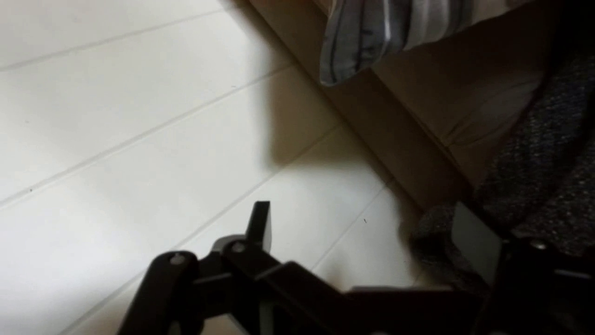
What distance separates the surface at (x=287, y=309) from the camera? A rough figure will do.

9 centimeters

Find the distance between the surface at (x=480, y=32) and the camera. A rough figure will do.

23 centimeters

How far away does the surface at (x=280, y=149) sit from the point where this was shot? A rough figure will do.

32 centimeters

Work out how far the surface at (x=267, y=117) is from the camera's viewpoint. A rough figure will do.

33 centimeters

